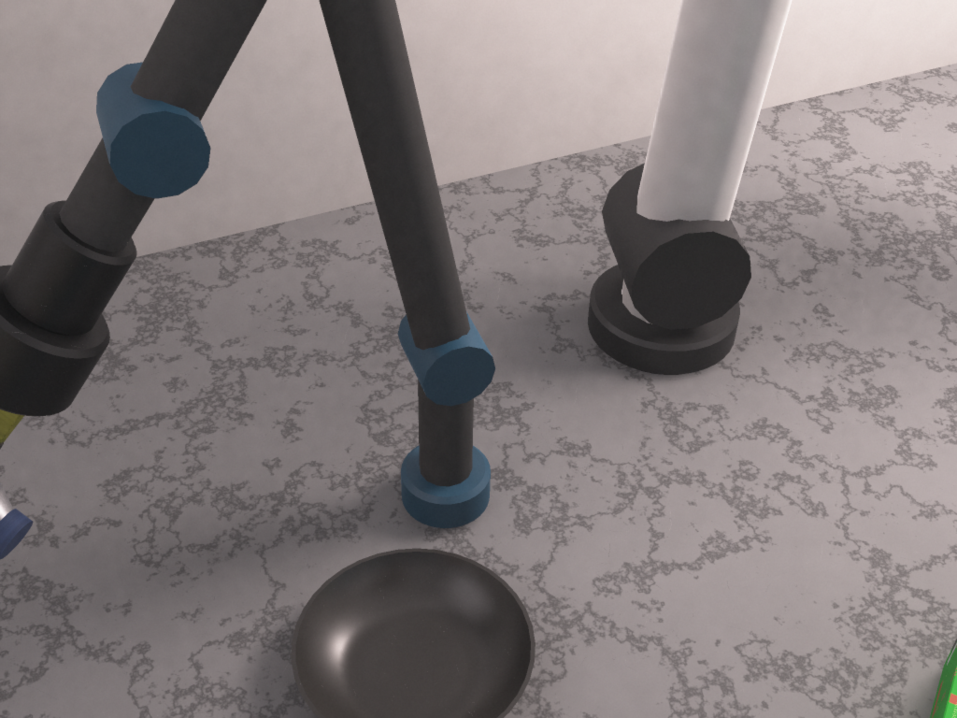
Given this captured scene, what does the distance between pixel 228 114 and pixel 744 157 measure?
47.7 centimetres

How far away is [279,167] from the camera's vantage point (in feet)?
3.838

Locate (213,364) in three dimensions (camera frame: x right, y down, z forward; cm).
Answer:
(-23.3, 0.5, 104.7)

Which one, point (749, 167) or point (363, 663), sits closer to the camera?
point (363, 663)

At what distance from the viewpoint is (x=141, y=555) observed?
88.6 cm

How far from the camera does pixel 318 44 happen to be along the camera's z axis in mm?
1105

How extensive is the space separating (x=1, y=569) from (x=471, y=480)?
0.351 metres

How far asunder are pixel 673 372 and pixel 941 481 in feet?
0.770

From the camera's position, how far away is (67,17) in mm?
992

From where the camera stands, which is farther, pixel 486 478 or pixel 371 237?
pixel 371 237

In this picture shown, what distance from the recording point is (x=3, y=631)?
0.833m

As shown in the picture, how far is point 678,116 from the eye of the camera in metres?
0.923

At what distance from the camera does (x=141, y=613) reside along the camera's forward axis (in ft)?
2.777

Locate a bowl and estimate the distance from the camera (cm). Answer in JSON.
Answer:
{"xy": [413, 639], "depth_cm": 82.9}

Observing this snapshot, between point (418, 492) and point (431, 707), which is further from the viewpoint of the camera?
point (418, 492)

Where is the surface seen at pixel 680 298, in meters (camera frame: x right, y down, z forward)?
(0.170, -0.051, 1.001)

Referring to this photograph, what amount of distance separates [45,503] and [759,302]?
65.6 centimetres

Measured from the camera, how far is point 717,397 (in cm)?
102.7
